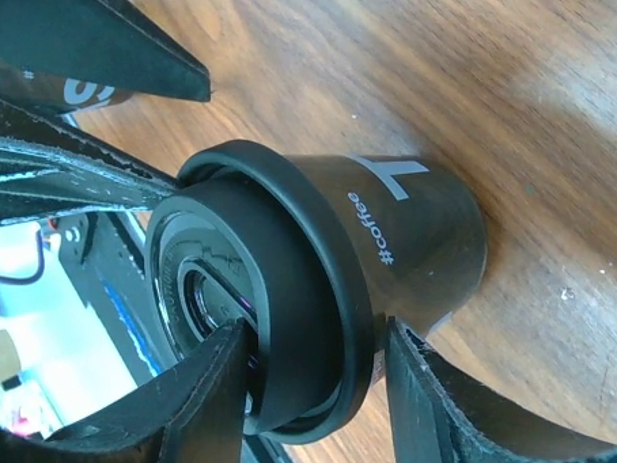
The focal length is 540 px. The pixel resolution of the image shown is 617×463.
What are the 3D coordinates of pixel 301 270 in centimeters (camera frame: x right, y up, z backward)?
(-0.2, -0.9, -12.7)

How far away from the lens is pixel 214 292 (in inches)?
5.81

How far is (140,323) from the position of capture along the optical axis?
0.442 meters

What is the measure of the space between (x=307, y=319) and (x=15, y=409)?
854 millimetres

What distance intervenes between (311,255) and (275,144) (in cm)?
15.4

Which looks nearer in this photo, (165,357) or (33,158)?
(33,158)

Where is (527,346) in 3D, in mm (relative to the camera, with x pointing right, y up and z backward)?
(83, -43, -196)

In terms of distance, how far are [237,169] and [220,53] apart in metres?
0.173

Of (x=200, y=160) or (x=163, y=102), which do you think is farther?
(x=163, y=102)

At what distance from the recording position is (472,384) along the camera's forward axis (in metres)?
0.095

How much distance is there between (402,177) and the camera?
0.556ft

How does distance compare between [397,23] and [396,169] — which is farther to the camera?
[397,23]

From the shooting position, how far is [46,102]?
31.3 cm

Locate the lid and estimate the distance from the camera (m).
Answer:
(299, 285), 0.126 m

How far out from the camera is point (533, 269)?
0.188 meters

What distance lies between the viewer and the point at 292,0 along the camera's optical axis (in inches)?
9.64

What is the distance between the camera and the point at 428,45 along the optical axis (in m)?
0.200

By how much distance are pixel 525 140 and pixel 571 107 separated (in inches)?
0.71
